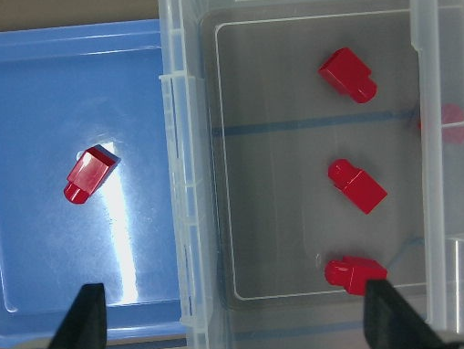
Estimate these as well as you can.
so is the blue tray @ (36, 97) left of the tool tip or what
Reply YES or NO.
YES
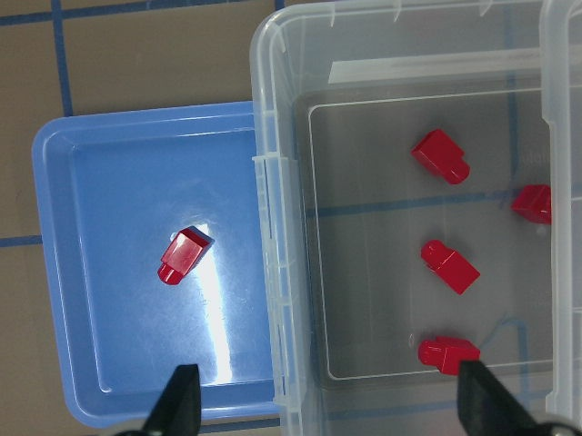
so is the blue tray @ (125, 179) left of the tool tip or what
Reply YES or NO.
YES
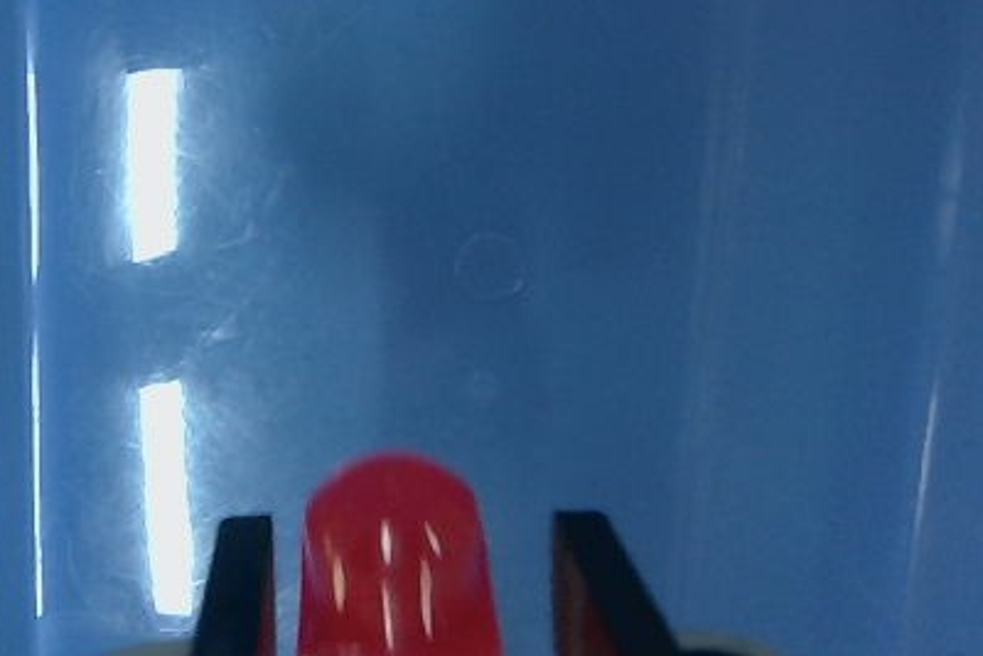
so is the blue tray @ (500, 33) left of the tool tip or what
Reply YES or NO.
NO
